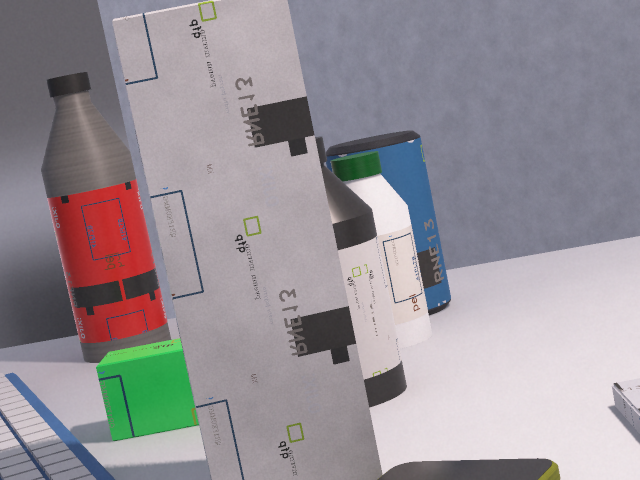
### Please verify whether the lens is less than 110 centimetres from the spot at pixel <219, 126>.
yes

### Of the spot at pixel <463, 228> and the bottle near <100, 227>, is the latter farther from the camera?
no

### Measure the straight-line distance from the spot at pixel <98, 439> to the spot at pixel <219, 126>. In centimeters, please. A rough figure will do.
about 27 centimetres

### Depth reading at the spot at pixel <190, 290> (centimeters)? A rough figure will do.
about 52 centimetres

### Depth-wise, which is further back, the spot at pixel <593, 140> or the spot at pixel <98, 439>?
the spot at pixel <593, 140>

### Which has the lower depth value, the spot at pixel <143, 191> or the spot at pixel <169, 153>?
the spot at pixel <169, 153>

